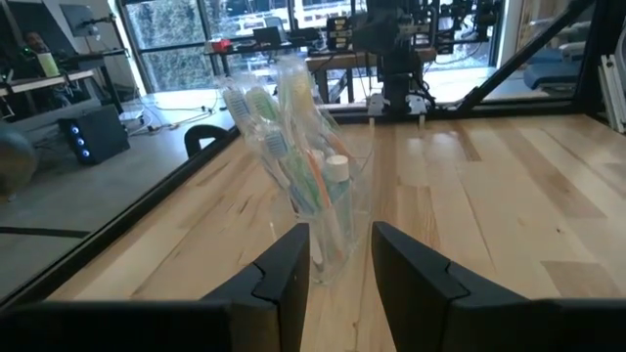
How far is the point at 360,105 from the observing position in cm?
83.5

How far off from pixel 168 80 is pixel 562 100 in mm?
5296

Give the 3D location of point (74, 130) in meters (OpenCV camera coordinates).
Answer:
(-2.361, -0.477, 3.079)

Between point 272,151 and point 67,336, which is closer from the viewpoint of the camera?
point 67,336

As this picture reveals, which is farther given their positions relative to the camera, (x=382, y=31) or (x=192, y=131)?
(x=192, y=131)

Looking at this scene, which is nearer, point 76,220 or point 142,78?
point 76,220

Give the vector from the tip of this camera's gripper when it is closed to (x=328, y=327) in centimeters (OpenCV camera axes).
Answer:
(0.1, 10.4, 15.2)

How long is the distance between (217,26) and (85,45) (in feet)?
5.434

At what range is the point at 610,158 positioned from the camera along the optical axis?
0.447 m

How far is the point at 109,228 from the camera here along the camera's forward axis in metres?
0.410

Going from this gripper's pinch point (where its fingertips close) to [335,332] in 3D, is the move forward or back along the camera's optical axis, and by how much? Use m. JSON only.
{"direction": "forward", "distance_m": 0.146}

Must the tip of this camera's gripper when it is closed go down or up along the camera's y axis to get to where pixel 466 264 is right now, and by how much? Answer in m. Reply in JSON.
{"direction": "down", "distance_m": 0.064}

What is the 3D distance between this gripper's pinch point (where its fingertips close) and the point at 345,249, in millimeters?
223

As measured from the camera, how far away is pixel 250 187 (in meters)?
0.505

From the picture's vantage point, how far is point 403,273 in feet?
0.254

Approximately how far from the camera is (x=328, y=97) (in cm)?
207.0

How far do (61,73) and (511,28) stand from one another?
4.887 m

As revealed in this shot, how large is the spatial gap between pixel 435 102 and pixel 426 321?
71.4 centimetres

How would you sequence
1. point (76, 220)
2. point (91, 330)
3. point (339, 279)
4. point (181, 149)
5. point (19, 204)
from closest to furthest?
point (91, 330), point (339, 279), point (76, 220), point (19, 204), point (181, 149)

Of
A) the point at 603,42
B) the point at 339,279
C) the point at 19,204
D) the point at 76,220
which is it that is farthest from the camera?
the point at 19,204

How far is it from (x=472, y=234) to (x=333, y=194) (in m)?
0.169

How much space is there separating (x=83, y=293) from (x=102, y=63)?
4338 millimetres

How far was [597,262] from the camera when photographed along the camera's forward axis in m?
0.286

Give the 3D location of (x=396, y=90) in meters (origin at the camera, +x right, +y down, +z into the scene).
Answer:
(0.176, -0.191, 0.682)

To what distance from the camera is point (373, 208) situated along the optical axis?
40.9 centimetres

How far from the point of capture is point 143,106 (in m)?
4.666

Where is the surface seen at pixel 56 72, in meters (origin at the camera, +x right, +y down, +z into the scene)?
(-2.596, -1.066, 3.141)
